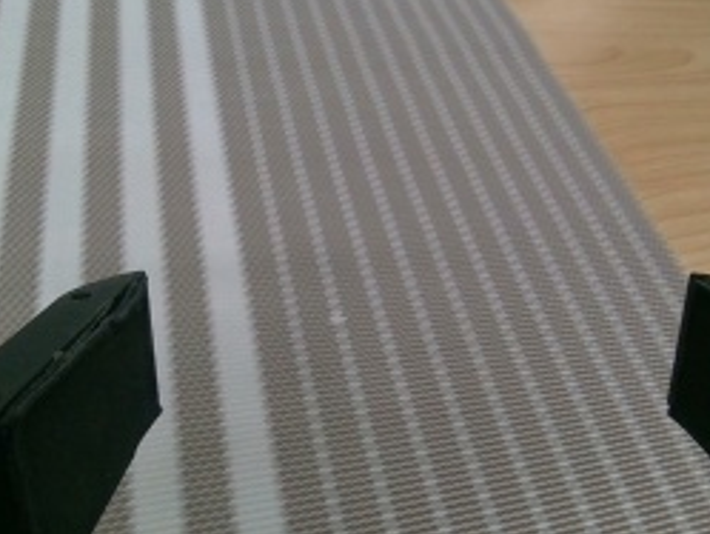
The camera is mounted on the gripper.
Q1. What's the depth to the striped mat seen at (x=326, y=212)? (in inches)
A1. Estimated at 8 inches.

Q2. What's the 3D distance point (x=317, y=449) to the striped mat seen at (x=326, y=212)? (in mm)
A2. 80 millimeters or so.

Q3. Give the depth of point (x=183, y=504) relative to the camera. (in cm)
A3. 14 centimeters or so.

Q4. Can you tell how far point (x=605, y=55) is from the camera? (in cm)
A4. Approximately 30 centimeters.

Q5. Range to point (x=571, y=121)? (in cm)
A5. Depth: 26 centimeters.

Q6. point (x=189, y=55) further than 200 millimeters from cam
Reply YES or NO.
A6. YES

